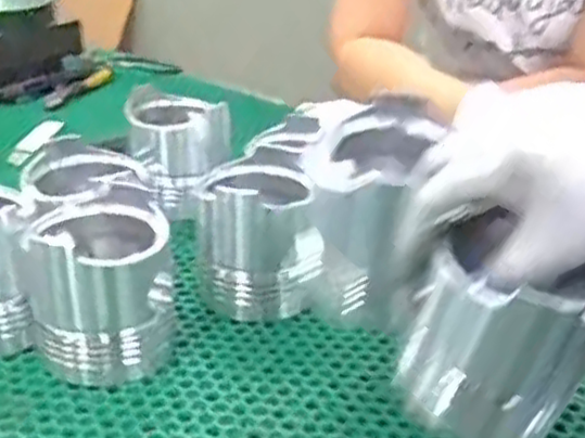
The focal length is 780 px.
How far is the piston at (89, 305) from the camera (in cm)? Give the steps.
Endpoints: (96, 201), (96, 388)
Physical size ≈ 11.7 cm
Size in pixels = 388 − 201 = 187 px
Depth = focal length × physical size / size in pixels = 780 × 11.7 / 187 = 48.8 cm
